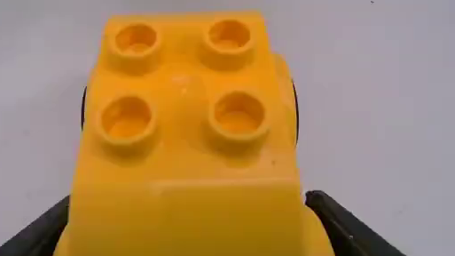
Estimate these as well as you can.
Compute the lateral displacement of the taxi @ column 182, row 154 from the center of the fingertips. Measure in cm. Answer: Left 0.2cm
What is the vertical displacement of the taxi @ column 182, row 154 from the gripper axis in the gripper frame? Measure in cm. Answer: Up 4.0cm
